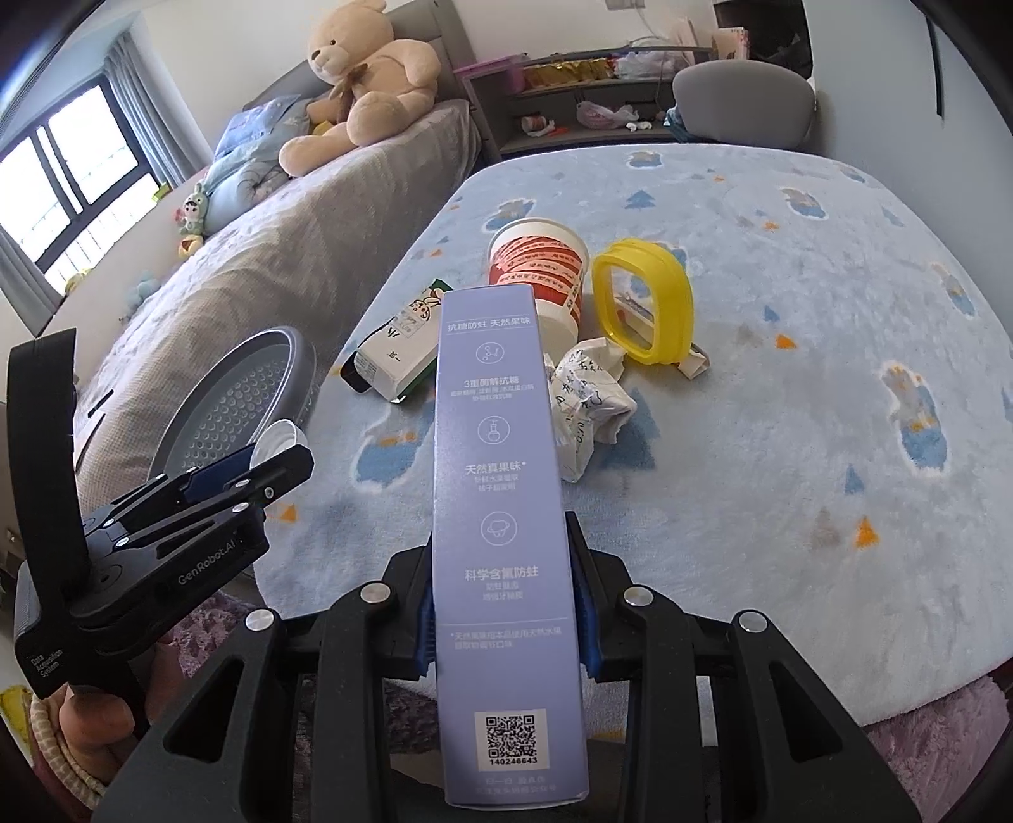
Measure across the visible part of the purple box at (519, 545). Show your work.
True size ≈ 3.0 cm
Opposite edges: (433, 551), (567, 543)
Apparent size = √((567 − 433)² + (551 − 543)²) = 134 px
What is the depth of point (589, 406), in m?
0.176
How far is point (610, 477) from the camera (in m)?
0.189
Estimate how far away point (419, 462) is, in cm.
23.0
